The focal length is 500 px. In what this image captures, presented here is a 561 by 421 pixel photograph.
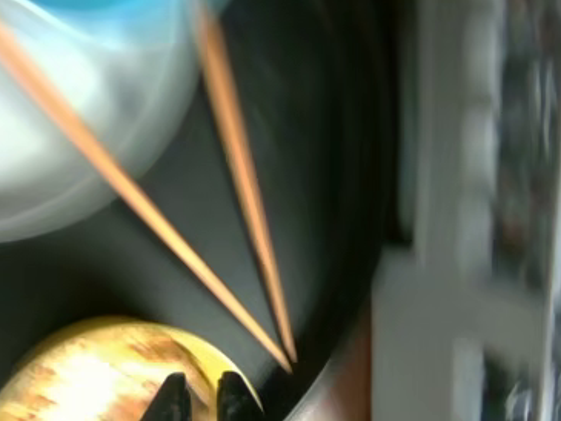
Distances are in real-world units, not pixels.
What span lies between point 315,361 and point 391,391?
0.184ft

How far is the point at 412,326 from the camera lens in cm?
29.4

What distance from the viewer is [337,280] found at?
0.966ft

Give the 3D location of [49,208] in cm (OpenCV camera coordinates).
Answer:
(-9.9, -0.1, 20.4)

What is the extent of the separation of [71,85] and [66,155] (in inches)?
1.20

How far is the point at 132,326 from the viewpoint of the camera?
0.214 m

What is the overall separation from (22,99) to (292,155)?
5.34 inches

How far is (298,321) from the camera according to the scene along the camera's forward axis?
0.934ft

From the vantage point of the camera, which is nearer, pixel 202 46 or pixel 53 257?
pixel 53 257

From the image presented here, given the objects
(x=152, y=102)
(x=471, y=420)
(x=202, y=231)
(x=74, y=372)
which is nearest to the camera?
(x=74, y=372)

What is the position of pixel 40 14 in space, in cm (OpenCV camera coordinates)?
(-9.9, -8.2, 19.6)

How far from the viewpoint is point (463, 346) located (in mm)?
270

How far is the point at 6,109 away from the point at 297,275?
16.9 cm

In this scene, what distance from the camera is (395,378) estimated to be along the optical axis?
1.006 ft

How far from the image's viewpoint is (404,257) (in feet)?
0.961

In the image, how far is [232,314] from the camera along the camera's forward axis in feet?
0.863

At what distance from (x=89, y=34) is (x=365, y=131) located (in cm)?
15.5

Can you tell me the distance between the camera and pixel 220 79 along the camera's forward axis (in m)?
0.242

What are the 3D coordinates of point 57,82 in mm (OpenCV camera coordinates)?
(-95, -55, 202)

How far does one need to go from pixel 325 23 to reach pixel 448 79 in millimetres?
68

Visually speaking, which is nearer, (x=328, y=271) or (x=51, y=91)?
(x=51, y=91)

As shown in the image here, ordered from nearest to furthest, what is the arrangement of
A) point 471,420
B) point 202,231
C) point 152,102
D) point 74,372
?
point 74,372, point 152,102, point 202,231, point 471,420
